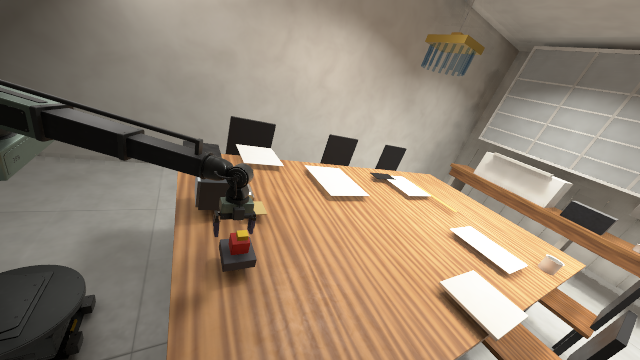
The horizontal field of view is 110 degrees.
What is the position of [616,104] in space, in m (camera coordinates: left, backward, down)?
(-4.103, -3.124, -1.045)

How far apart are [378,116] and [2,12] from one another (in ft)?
12.98

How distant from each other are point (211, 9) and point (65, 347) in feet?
8.79

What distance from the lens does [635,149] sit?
9.770ft

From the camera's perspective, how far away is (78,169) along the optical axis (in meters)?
2.16

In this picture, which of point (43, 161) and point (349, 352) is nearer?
point (349, 352)

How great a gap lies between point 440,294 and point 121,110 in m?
3.08

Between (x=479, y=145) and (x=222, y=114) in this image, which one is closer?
(x=222, y=114)

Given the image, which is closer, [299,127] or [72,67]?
[72,67]

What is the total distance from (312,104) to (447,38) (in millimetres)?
1731

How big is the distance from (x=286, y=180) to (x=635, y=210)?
5124 mm

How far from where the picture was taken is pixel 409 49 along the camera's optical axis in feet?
11.18

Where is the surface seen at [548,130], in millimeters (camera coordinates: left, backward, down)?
(-3736, -3691, -809)

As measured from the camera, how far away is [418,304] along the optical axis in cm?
94.9

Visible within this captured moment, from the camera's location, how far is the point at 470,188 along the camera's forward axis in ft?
17.19

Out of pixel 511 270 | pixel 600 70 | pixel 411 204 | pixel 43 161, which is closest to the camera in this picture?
pixel 511 270

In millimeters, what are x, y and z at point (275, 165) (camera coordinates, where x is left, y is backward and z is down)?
(329, -1672, -107)

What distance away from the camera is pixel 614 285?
3461mm

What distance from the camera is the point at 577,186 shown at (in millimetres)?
3836

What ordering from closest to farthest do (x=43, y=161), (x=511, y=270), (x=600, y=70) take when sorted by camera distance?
(x=511, y=270)
(x=43, y=161)
(x=600, y=70)

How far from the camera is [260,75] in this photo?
267.2 cm

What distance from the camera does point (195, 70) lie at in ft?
7.78

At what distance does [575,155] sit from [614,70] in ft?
3.98
